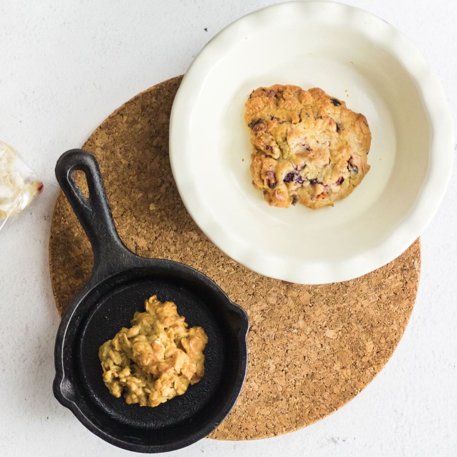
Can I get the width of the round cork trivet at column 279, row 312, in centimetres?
19.4

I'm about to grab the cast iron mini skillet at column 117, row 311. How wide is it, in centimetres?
9.1

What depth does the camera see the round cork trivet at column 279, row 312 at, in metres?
0.373

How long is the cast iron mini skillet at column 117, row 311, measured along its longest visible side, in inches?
6.2

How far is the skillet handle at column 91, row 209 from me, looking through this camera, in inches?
13.0

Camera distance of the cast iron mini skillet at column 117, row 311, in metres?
0.356

